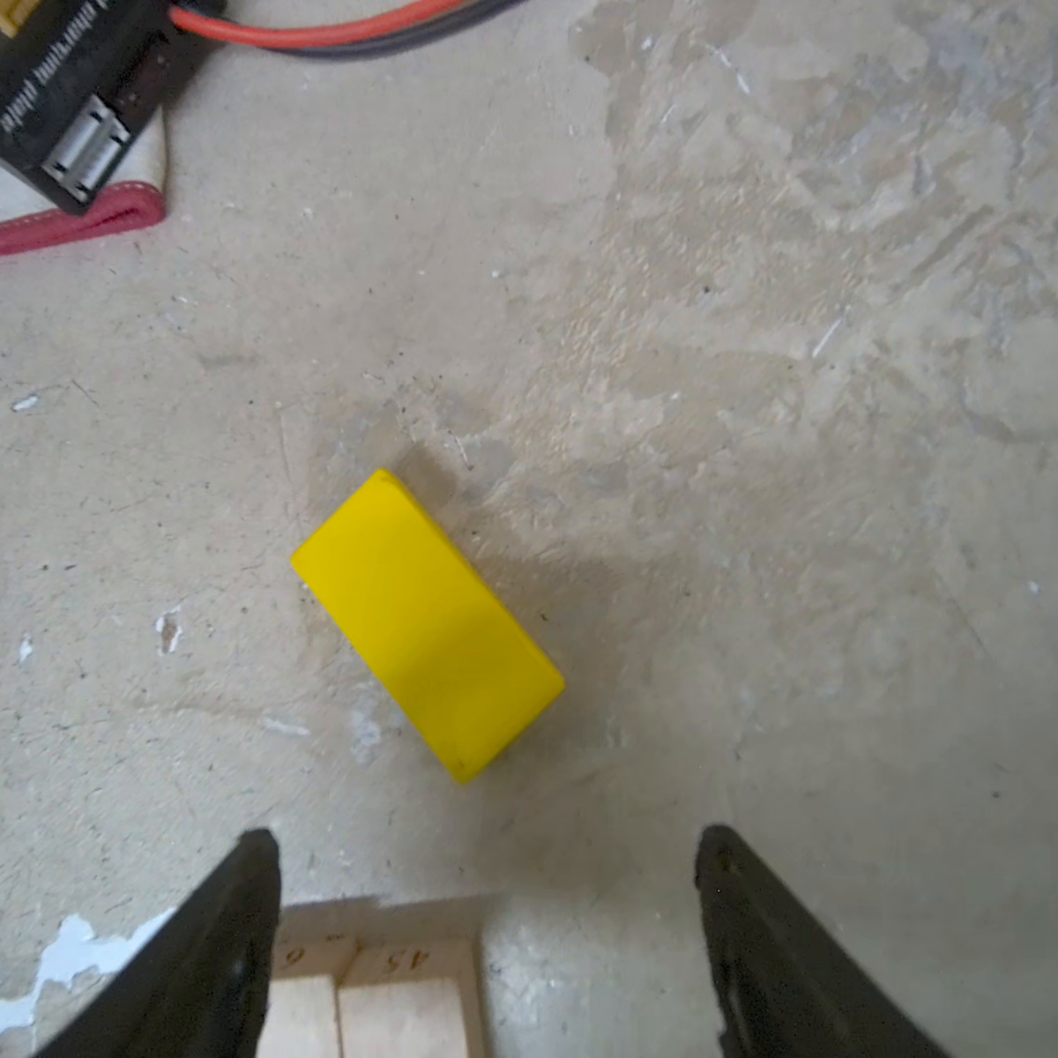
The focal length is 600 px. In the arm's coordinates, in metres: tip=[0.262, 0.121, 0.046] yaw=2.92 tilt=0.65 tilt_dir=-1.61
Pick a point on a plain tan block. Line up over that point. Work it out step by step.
Plain tan block: at (407, 989)
Spot straight below the gripper: (502, 801)
Error right in the picture ≈ -0.017 m
Error up in the picture ≈ -0.028 m
Picture right, in the arm's axes = (cos(yaw), sin(yaw)) = (cos(2.92), sin(2.92)) = (-0.976, 0.220)
Picture up, in the arm's axes = (-sin(yaw), cos(yaw)) = (-0.220, -0.976)
Move = error right × picture right + error up × picture up = -0.017 × (-0.976, 0.220) + (-0.028) × (-0.220, -0.976) = (0.023, 0.024) m
New position = tip + move = (0.262, 0.121) + (0.023, 0.024) = (0.285, 0.145) m
Distance to move = √(0.023² + 0.024²) = 0.033 m
Lined up already (within 0.02 m)? 0.033 ≥ 0.02, so no
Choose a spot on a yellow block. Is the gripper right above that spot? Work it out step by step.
Yellow block: at (460, 666)
Spot straight below the gripper: (502, 801)
Error right in the picture ≈ -0.006 m
Error up in the picture ≈ 0.027 m
Picture right, in the arm's axes = (cos(yaw), sin(yaw)) = (cos(2.92), sin(2.92)) = (-0.976, 0.220)
Picture up, in the arm's axes = (-sin(yaw), cos(yaw)) = (-0.220, -0.976)
Move = error right × picture right + error up × picture up = -0.006 × (-0.976, 0.220) + 0.027 × (-0.220, -0.976) = (0.000, -0.028) m
New position = tip + move = (0.262, 0.121) + (0.000, -0.028) = (0.262, 0.093) m
Distance to move = √(0.000² + (-0.028)²) = 0.028 m
Lined up (within 0.02 m)? 0.028 ≥ 0.02, so no
